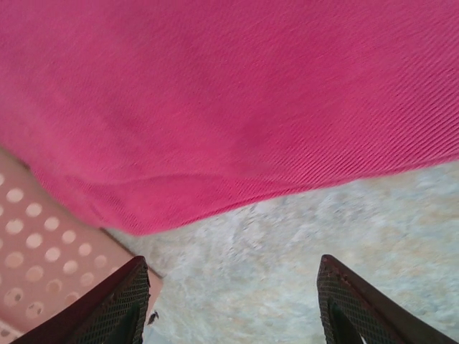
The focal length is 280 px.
**Question:** Would the pants at pixel (237, 100) remain out ahead of the end effector after it moves 30 mm forward?
**Answer:** Yes.

**Question:** Would the basket at pixel (36, 251) remain out ahead of the end effector after it moves 30 mm forward?
**Answer:** Yes.

**Question:** Move the jaws to point at the pants at pixel (237, 100): how far each way?
**Answer:** 1 mm right / 49 mm up.

**Question:** How far left or right of the fingertips is the basket at pixel (36, 251)?
**Answer:** 130 mm left.

